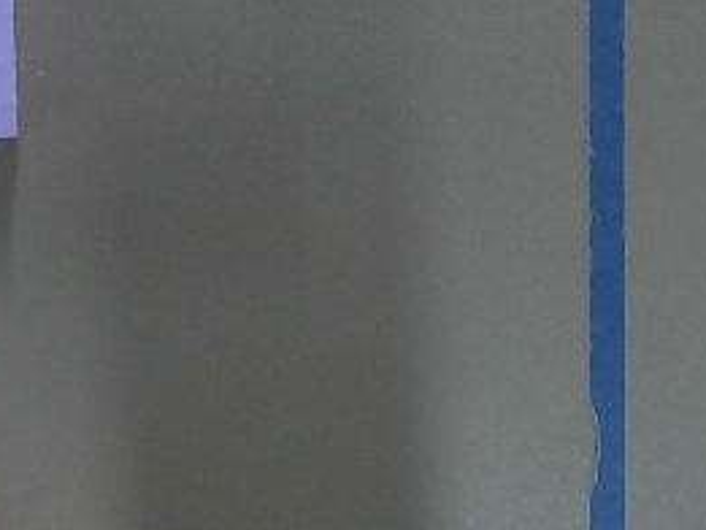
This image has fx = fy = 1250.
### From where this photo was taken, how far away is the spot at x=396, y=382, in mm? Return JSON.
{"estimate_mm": 368}

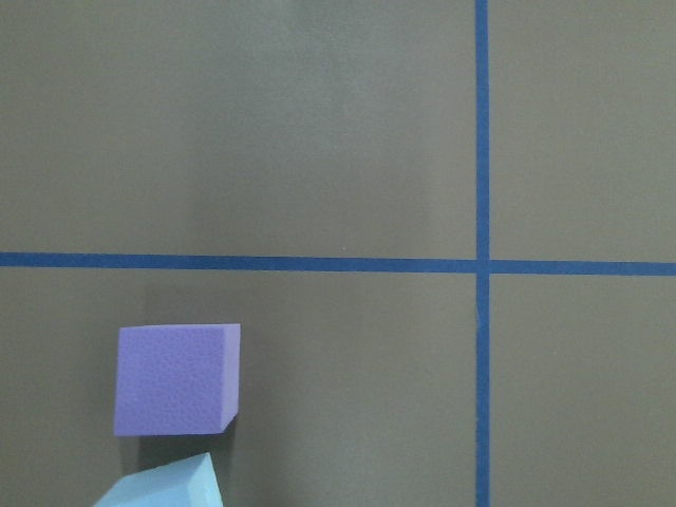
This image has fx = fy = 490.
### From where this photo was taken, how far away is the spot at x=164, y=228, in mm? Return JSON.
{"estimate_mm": 347}

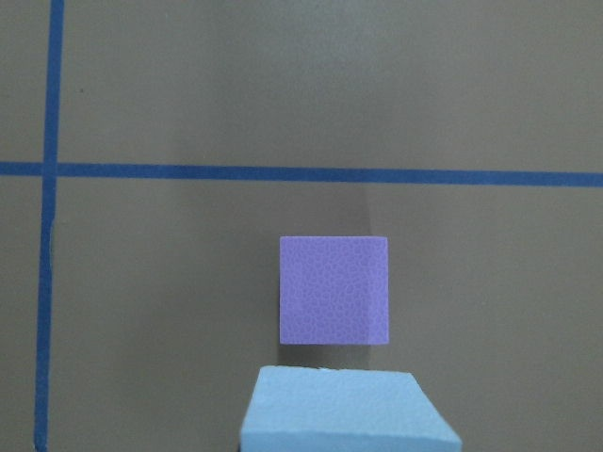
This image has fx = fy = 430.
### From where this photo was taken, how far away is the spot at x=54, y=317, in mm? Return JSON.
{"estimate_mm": 305}

